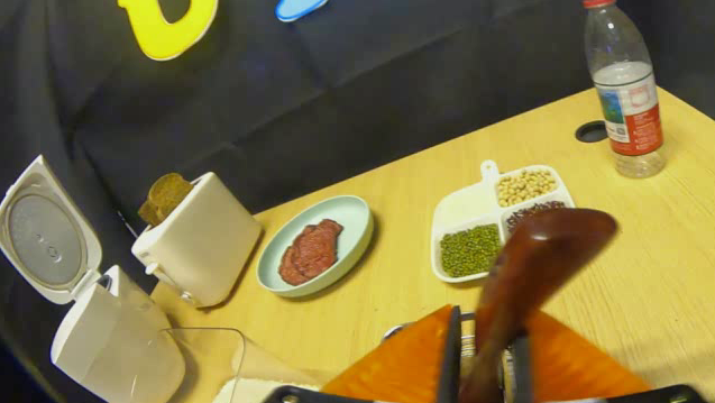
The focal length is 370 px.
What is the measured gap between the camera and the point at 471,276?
321 millimetres

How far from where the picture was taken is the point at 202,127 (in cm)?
82.4

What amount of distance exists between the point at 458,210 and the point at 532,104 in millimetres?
343

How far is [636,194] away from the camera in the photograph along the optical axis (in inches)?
10.88

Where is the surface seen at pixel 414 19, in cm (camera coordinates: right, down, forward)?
(8.1, -36.3, 56.4)

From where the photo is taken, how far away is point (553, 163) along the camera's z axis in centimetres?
39.7

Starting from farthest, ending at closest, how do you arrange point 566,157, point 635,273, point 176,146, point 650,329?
point 176,146
point 566,157
point 635,273
point 650,329

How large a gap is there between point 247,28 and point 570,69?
0.659m

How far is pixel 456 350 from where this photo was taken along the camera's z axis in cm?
11.0

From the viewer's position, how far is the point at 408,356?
4.31 inches

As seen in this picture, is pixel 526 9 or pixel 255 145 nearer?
pixel 526 9

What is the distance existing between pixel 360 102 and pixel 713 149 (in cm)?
60.4

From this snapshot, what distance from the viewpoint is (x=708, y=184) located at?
0.715ft

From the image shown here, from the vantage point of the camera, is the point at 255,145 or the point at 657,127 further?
the point at 255,145

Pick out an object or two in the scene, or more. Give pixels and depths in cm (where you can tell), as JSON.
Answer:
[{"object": "wooden spoon", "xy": [525, 285], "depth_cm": 8.8}, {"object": "clear container", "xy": [211, 392]}, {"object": "pale green plate", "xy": [318, 260], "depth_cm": 49.4}, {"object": "water bottle", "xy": [624, 83]}, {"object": "white toaster", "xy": [202, 252], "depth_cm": 57.0}, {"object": "rice cooker", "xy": [116, 347]}]

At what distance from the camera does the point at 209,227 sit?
0.596 meters

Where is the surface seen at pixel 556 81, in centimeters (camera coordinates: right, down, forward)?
(35.4, -25.0, 55.3)

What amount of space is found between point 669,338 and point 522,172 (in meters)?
0.288
